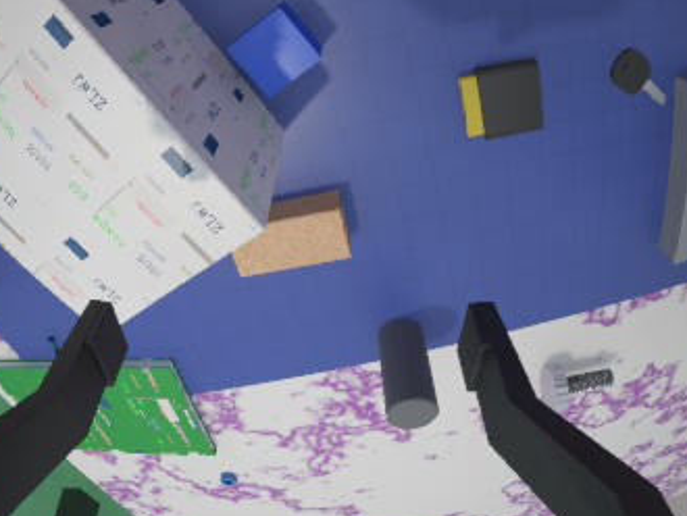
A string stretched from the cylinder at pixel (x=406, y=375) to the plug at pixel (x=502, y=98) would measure 16.2 cm.
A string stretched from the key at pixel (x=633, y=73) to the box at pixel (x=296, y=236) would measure 20.3 cm.
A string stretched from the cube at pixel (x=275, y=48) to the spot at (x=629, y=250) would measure 25.7 cm.
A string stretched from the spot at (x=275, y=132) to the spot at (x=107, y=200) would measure 9.4 cm.
